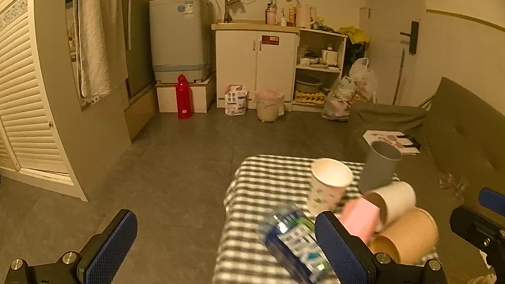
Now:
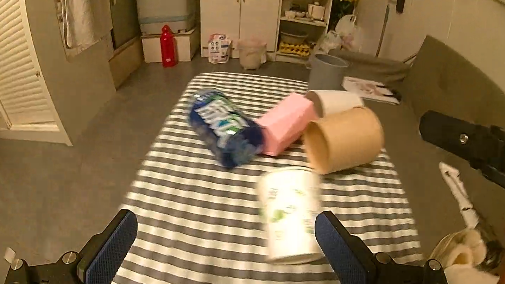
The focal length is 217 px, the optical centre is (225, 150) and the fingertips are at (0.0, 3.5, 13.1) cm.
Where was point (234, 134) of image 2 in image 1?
[325, 268]
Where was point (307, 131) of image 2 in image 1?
[374, 240]
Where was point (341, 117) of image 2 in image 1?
[408, 227]
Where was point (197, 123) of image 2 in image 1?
[277, 247]
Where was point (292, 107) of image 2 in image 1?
[363, 217]
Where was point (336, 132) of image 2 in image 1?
[406, 246]
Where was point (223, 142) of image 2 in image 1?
[315, 277]
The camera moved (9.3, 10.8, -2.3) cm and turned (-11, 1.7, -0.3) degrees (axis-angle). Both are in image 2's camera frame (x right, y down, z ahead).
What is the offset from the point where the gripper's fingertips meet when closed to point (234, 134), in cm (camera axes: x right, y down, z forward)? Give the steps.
In image 1: (325, 268)
Lens distortion: too large to triangulate
Depth ≈ 23.8 cm
Right of the camera = (x − centre x) × depth ÷ focal length = (234 − 225) × 23.8 ÷ 217 = 1.0 cm
Down from the camera = (y − centre y) × depth ÷ focal length = (134 − 150) × 23.8 ÷ 217 = -1.8 cm
From the fingertips = (right, down, depth) − fingertips = (1.0, -1.8, 23.8) − (0.0, 3.5, 13.1) = (1.0, -5.3, 10.7) cm
Would the fingertips close on that exact spot? no
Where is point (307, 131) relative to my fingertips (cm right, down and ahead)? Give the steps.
In image 1: (374, 240)
Lens distortion: too large to triangulate
Depth ≈ 28.9 cm
Right of the camera ≈ 11.5 cm
Down from the camera ≈ -2.7 cm
From the fingertips = (right, down, depth) − fingertips = (11.5, -2.7, 28.9) − (0.0, 3.5, 13.1) = (11.5, -6.2, 15.8) cm
Would the fingertips close on that exact spot? no
